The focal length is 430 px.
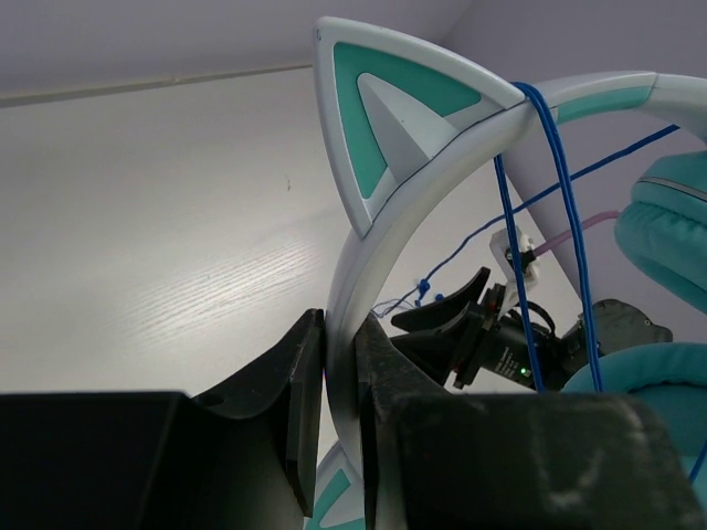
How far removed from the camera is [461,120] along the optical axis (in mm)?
107

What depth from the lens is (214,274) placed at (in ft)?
1.764

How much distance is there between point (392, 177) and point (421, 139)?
0.012 m

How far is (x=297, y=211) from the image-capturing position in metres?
0.621

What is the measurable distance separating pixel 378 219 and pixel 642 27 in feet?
2.409

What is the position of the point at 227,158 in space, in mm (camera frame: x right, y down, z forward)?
(-180, -157, 598)

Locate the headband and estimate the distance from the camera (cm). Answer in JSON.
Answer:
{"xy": [345, 321], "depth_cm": 11.9}

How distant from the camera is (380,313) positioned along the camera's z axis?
62.5 centimetres

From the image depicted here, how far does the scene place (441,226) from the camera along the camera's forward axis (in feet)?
2.406

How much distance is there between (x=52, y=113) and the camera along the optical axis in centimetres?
51.5

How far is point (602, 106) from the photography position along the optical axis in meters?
0.106

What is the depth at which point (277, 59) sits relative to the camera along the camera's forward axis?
684mm

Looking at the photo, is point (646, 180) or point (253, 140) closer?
point (646, 180)

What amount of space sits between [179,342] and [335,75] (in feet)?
1.499

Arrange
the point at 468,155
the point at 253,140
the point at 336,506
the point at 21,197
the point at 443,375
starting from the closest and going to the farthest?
the point at 468,155
the point at 336,506
the point at 443,375
the point at 21,197
the point at 253,140

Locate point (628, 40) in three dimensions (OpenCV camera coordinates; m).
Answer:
(0.404, -0.344, 0.637)

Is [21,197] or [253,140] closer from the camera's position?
[21,197]

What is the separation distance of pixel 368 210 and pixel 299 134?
0.597 meters
